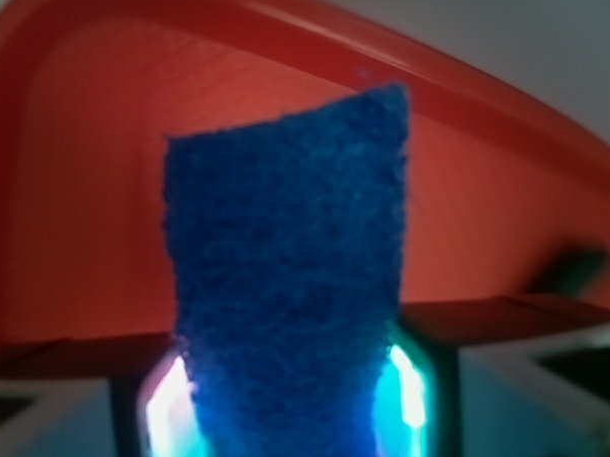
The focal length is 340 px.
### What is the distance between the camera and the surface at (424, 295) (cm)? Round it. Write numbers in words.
fifteen centimetres

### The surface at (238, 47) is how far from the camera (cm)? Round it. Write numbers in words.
eleven centimetres

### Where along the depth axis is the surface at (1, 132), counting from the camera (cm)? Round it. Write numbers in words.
ten centimetres

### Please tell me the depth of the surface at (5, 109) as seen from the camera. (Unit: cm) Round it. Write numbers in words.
ten centimetres

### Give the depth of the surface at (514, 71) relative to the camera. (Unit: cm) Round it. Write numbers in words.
fourteen centimetres

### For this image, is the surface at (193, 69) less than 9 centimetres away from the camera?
no

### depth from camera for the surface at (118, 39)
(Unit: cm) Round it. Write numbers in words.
ten centimetres

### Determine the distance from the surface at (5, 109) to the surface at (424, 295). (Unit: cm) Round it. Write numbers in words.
seventeen centimetres

